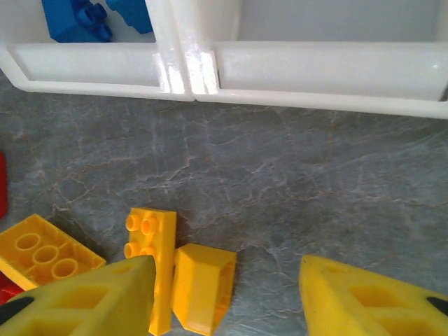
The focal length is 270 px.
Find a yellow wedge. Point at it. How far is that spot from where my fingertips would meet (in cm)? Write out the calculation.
Where the fingertips would meet: pixel (227, 268), depth ≈ 9.3 cm
Yellow wedge: pixel (203, 283), depth ≈ 12.5 cm
Ahead = object depth - fingertip depth = 12.5 - 9.3 = 3.2 cm
Right of the fingertips ≈ -1.1 cm
Down from the fingertips ≈ 1.9 cm
Straight-line distance = √(ahead² + right² + down²) = √(3.2² + (-1.1)² + 1.9²) = 3.9 cm
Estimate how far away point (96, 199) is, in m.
0.181
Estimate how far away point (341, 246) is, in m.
0.139
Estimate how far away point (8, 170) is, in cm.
20.5
